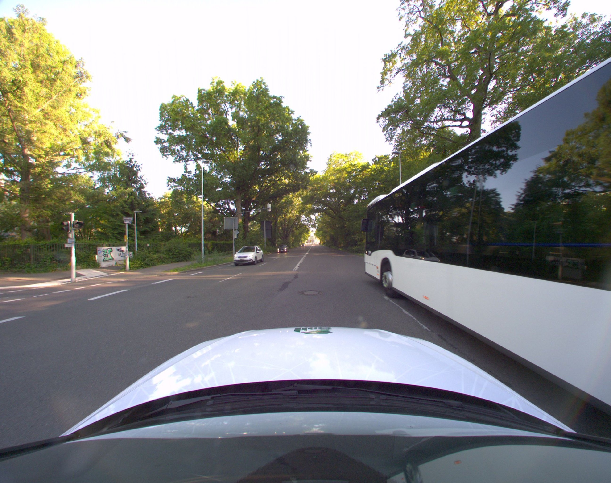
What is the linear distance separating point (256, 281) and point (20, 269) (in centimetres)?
1728

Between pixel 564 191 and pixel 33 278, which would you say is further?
pixel 33 278

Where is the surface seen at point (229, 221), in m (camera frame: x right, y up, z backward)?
(-8.67, 2.03, -24.66)

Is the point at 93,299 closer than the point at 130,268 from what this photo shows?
Yes

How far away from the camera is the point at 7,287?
10.4m

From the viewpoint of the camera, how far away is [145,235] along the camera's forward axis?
25084 millimetres

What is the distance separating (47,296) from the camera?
26.4ft

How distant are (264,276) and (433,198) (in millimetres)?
7545

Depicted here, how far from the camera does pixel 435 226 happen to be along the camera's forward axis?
836 cm

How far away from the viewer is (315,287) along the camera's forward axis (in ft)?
25.2

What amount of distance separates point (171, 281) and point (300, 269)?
6273 millimetres

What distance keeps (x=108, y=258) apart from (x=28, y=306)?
13202 mm

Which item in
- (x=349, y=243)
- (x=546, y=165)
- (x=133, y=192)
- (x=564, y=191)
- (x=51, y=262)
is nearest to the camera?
(x=546, y=165)

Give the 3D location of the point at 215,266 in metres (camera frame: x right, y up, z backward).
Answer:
(-7.69, -2.12, -18.70)

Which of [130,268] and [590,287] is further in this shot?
[130,268]

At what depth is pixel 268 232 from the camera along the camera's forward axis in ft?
138

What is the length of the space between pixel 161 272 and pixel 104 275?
285cm

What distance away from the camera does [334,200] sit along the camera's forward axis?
43699mm

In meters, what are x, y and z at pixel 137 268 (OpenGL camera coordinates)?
(-11.91, -1.91, -15.79)

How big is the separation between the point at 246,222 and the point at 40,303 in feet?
83.3

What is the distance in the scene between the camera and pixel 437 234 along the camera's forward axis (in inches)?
321

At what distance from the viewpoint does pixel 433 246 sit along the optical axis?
24.1 feet

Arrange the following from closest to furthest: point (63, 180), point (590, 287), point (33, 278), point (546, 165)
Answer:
point (590, 287)
point (546, 165)
point (33, 278)
point (63, 180)
